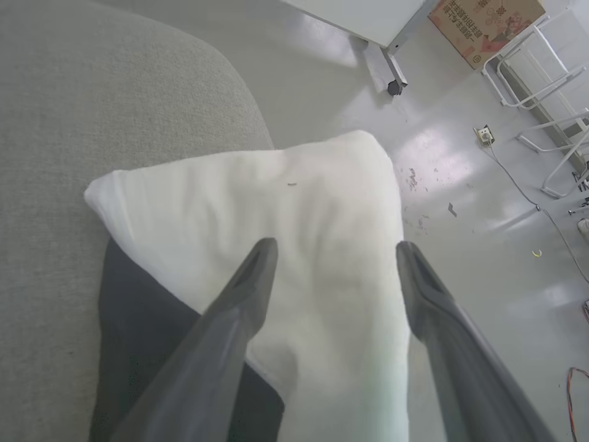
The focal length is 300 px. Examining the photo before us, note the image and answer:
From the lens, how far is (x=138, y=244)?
0.469 feet

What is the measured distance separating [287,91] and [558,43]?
2.22m

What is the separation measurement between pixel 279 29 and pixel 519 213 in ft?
4.26

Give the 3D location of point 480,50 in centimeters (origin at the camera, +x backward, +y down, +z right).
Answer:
(-172.1, -105.0, 114.1)

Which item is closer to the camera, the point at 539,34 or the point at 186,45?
the point at 186,45

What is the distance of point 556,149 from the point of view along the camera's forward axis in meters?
2.12

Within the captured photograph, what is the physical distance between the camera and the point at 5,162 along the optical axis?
0.16 metres

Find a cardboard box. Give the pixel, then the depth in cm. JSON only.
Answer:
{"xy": [485, 24], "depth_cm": 159.2}

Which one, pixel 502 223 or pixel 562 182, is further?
pixel 562 182

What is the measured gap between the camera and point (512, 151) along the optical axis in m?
1.61

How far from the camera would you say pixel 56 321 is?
0.15 m

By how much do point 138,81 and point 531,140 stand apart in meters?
2.42

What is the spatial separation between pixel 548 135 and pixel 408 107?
5.979ft

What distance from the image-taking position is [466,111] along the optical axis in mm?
1494

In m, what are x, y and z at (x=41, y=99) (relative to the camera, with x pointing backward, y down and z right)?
(-0.183, -0.070, -0.147)

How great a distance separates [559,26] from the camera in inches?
69.03

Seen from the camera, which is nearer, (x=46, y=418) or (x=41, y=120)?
(x=46, y=418)

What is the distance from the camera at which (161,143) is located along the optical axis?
0.21m
